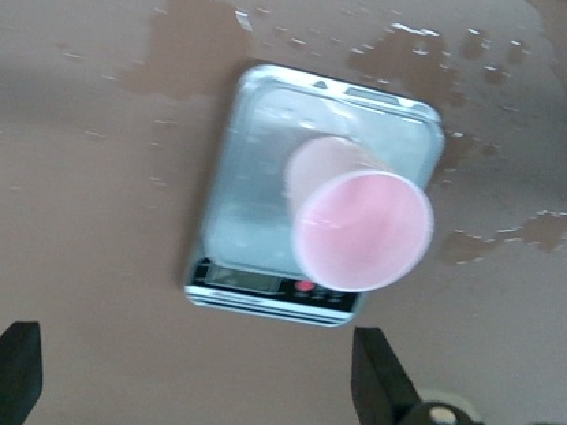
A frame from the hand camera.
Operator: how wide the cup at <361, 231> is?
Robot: 7.5 cm
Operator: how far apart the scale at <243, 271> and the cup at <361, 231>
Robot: 12.1 cm
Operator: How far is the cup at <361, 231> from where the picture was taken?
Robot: 33.1 cm
